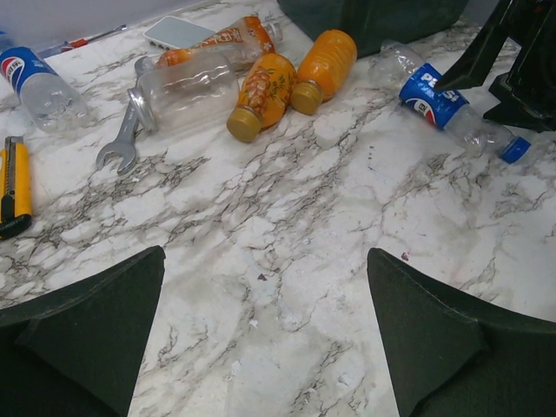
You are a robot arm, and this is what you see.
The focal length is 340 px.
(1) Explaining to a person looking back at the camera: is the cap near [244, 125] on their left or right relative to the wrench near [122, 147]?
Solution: Left.
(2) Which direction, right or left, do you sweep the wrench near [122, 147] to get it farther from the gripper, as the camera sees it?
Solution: Left.
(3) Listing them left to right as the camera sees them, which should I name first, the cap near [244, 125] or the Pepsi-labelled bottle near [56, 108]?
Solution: The Pepsi-labelled bottle.
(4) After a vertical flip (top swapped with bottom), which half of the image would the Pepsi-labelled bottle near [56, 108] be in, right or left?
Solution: Left.
